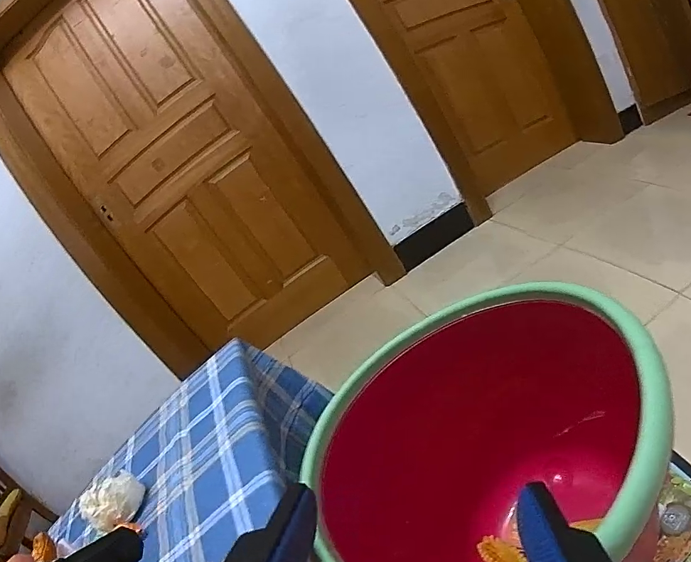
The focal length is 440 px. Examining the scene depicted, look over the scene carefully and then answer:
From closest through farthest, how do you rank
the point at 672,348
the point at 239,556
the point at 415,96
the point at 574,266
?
1. the point at 239,556
2. the point at 672,348
3. the point at 574,266
4. the point at 415,96

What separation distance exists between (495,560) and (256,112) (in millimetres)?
1710

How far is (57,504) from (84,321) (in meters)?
0.98

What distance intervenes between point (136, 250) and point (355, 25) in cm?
121.4

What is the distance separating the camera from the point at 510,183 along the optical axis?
1975 millimetres

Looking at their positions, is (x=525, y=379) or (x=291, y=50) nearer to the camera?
(x=525, y=379)

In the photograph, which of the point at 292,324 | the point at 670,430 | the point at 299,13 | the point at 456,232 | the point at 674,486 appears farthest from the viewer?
the point at 292,324

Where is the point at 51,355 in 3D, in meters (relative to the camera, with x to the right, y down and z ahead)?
(-1.209, 0.215, 1.473)

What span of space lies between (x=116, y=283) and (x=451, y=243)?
132.0 centimetres

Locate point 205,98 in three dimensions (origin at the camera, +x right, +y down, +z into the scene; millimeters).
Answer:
(-571, -751, 1593)

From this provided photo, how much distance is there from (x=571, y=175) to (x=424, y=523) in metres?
1.79

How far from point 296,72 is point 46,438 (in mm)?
1788

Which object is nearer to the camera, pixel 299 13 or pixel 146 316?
pixel 299 13

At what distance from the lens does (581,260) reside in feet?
3.93

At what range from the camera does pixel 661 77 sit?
1735 mm

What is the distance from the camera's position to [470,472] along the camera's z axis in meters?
0.39

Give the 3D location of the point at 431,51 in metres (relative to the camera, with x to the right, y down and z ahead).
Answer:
(0.326, -1.039, 1.729)

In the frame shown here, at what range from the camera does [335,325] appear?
1737mm

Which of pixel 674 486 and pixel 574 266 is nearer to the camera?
pixel 674 486

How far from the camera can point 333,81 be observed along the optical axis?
1.48 metres

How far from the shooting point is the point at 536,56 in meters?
1.84

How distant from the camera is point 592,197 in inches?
58.07

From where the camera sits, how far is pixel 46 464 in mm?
1550
